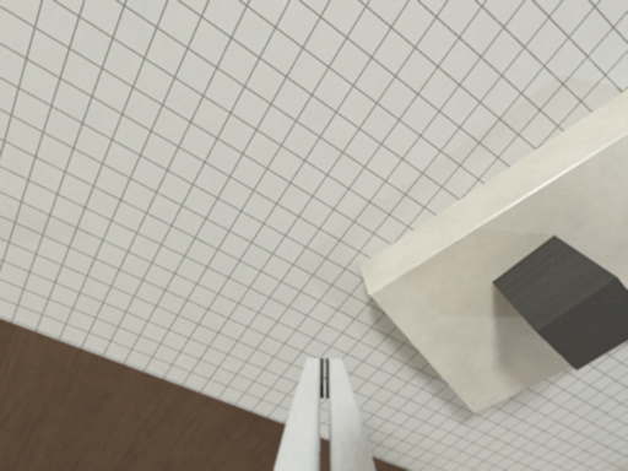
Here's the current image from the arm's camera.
Query: what is distance of the block at (568, 301) to the camera
Report lengths in inches.
Result: 6.7 inches.
Query: What's the z-distance of the box at (491, 241) from the camera? Report lengths in inches.
Result: 7.9 inches.
Query: Say the depth of the point at (580, 409). Report lengths in inches.
Result: 13.1 inches.
